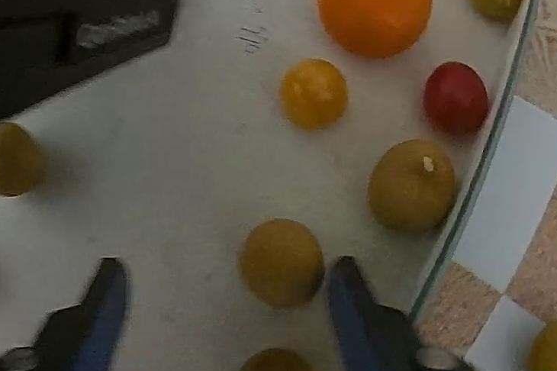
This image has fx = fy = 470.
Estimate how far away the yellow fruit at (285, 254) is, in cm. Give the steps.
Physical span ~ 2.5 cm
Edges: (262, 302), (301, 224)
Span in pixels = sqrt((301 - 262)**2 + (302 - 224)**2) = 87 px
Distance from the camera = focal length * physical span / span in pixels = 470 * 2.5 / 87 = 13.5 cm
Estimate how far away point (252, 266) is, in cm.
12.9
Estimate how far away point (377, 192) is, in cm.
13.0
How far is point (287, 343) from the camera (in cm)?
13.4
